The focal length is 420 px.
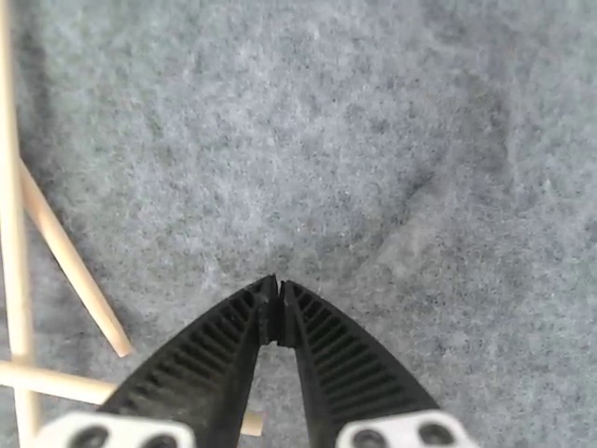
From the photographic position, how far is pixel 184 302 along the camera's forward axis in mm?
135

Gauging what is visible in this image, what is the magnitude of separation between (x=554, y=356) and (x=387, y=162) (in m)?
0.096

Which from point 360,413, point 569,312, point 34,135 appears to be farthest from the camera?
point 569,312

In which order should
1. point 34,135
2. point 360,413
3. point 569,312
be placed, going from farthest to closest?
point 569,312
point 34,135
point 360,413

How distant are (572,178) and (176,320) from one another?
0.476 feet

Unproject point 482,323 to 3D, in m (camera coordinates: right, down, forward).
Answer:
(0.063, 0.035, 0.151)

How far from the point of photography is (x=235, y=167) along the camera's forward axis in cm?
13.4

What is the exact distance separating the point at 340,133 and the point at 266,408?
0.095 m

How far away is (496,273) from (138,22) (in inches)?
5.62

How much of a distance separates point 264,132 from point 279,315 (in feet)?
0.189

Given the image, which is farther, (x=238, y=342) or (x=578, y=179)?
(x=578, y=179)

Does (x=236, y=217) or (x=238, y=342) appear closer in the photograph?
(x=238, y=342)

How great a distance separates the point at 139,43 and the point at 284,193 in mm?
62

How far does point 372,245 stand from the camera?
14.2cm

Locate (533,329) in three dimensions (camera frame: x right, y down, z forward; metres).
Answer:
(0.082, 0.038, 0.154)

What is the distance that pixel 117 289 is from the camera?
132 millimetres

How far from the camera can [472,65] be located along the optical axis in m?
0.142

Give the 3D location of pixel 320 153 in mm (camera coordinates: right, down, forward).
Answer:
(4, -23, 137)

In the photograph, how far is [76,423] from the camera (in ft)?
0.235

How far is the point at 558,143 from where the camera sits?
149 millimetres

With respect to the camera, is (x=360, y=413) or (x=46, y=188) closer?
(x=360, y=413)

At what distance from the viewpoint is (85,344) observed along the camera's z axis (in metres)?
0.131

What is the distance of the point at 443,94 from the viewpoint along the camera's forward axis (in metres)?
0.141
